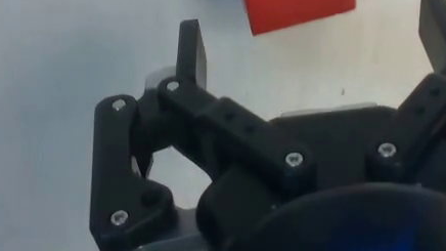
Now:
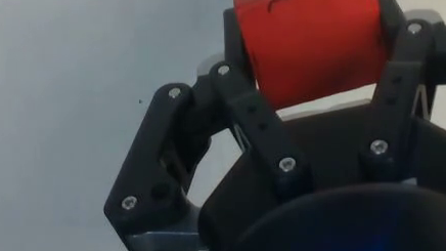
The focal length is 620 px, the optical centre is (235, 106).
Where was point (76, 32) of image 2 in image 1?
[94, 44]
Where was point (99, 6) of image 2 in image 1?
[127, 18]
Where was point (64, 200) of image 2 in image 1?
[48, 230]
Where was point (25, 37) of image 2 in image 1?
[33, 45]
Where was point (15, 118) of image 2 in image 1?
[6, 136]
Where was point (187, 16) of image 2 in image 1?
[224, 37]
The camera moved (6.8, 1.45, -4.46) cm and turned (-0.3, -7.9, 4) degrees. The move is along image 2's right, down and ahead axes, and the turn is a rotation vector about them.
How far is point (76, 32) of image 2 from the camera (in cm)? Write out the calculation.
Match in image 1: (94, 44)
Lens distortion: small
Corrected for the turn = (94, 44) rotated by (0.3, 7.9, -4) degrees = (178, 49)
Parallax in x = 178 − 76 = 102 px
Pixels from centre = 178 − 235 = -57 px
Depth = (focal length × move right − pixels from centre × move ahead) ÷ parallax = (620 × 6.8 − (-57) × (-4.46)) ÷ 102 = (4216 − 254.22) ÷ 102 = 3961.78 ÷ 102 = 38.8 cm
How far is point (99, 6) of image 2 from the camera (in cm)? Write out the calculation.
Match in image 1: (127, 18)
Lens distortion: small
Corrected for the turn = (127, 18) rotated by (0.3, 7.9, -4) degrees = (208, 21)
Parallax in x = 208 − 99 = 109 px
Pixels from centre = 208 − 235 = -27 px
Depth = (focal length × move right − pixels from centre × move ahead) ÷ parallax = (620 × 6.8 − (-27) × (-4.46)) ÷ 109 = (4216 − 120.42) ÷ 109 = 4095.58 ÷ 109 = 37.6 cm
